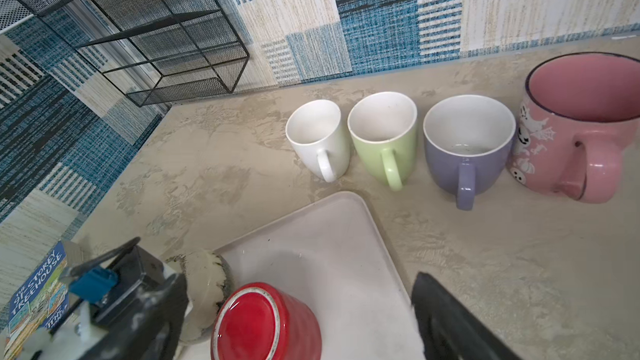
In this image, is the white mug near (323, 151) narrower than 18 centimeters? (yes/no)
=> Yes.
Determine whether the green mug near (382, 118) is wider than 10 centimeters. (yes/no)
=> No.
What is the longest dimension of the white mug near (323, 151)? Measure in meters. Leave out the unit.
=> 0.114
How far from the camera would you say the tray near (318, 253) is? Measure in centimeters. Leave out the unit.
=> 34.4
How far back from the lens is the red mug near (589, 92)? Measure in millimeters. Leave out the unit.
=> 260
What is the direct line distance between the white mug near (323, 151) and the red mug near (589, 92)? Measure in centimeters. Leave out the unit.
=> 27.8
